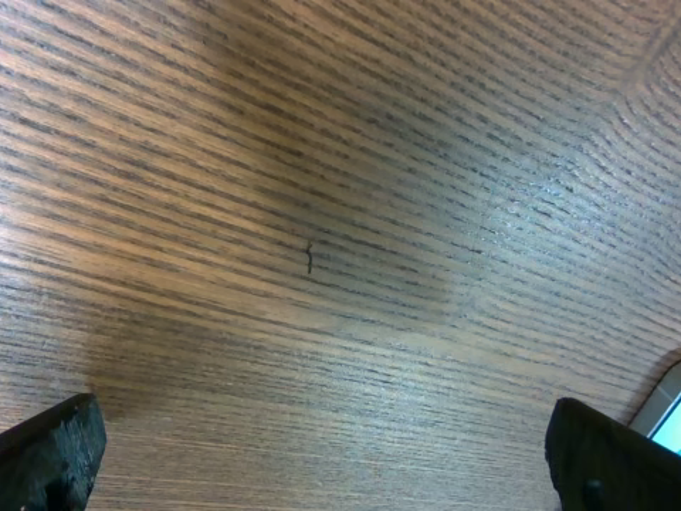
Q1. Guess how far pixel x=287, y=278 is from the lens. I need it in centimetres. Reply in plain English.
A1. It's roughly 9.3 cm from the lens.

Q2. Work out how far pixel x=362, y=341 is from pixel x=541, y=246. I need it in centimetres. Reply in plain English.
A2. The distance is about 4.6 cm.

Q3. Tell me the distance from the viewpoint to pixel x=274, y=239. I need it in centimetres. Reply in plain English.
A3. It's 8.8 cm away.

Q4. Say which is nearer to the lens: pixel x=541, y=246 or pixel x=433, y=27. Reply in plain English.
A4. pixel x=433, y=27

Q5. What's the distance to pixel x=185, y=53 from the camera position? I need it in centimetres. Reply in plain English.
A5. Pixel x=185, y=53 sits about 6.9 cm away.

